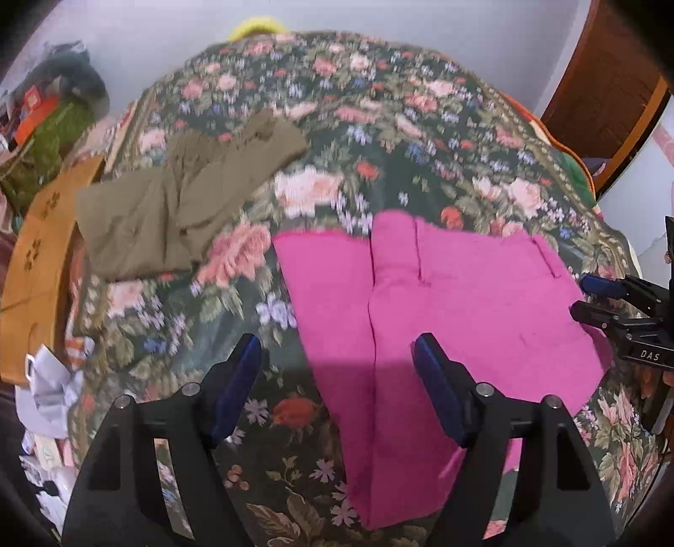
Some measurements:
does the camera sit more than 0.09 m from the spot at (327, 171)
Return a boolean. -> true
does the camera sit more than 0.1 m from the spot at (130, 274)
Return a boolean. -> true
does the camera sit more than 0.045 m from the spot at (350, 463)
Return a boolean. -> true
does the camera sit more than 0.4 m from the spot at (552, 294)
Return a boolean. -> false
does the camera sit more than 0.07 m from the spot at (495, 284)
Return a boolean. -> true
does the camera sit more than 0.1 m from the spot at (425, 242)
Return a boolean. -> true
